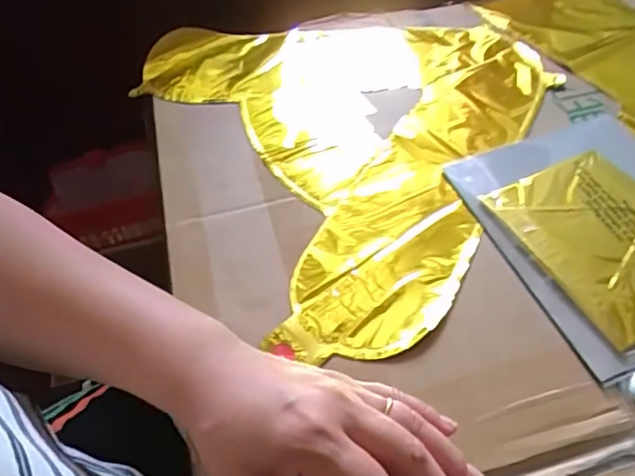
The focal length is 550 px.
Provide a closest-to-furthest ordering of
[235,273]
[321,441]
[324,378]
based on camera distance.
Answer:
1. [321,441]
2. [324,378]
3. [235,273]

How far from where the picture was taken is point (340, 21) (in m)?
0.635

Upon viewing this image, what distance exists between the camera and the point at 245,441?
0.254 meters

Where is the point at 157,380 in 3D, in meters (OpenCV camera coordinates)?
(-0.083, 0.074, 0.289)

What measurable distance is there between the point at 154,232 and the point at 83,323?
72.0 cm

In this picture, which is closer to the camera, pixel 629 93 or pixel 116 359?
pixel 116 359

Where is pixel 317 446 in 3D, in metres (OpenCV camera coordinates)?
(0.000, 0.091, 0.239)

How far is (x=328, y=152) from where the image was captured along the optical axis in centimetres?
46.1

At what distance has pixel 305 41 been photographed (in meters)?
0.597

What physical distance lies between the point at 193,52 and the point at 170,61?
0.026 meters

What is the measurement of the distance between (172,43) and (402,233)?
0.343m

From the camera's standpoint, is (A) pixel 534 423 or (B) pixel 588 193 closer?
(A) pixel 534 423

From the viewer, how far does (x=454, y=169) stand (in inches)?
17.43

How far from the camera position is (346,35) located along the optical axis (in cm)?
58.6

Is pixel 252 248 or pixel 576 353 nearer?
pixel 576 353

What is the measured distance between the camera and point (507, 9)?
661mm

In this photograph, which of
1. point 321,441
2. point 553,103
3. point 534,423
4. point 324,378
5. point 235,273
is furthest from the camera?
point 553,103

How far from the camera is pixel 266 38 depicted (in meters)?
0.612

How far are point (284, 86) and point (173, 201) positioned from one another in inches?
6.72

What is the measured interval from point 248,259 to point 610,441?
0.834ft

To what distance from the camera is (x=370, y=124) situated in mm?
485

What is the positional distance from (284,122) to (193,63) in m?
0.162

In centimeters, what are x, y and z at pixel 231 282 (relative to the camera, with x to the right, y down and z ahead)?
(-6.0, 3.1, 38.6)
